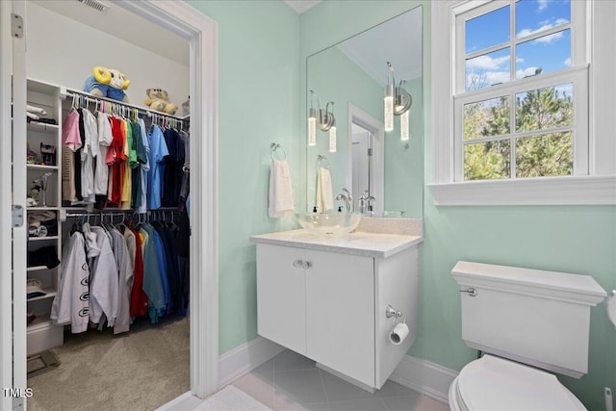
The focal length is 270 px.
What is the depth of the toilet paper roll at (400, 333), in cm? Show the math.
Endpoints: (406, 323), (391, 343)
Real size ≈ 10.9 cm
Apparent size = √((406 - 391)² + (343 - 323)²) = 25 px
Depth = focal length × real size / apparent size = 270 × 10.9 / 25 = 117.7 cm
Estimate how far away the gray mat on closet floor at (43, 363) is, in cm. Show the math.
Endpoints: (27, 373), (60, 360)
Real size ≈ 24.2 cm
Apparent size = √((60 - 27)² + (373 - 360)²) = 35 px
Depth = focal length × real size / apparent size = 270 × 24.2 / 35 = 186.7 cm
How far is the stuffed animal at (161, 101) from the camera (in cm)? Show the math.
Endpoints: (144, 100), (178, 108)
Real size ≈ 35.6 cm
Apparent size = √((178 - 144)² + (108 - 100)²) = 35 px
Depth = focal length × real size / apparent size = 270 × 35.6 / 35 = 274.6 cm
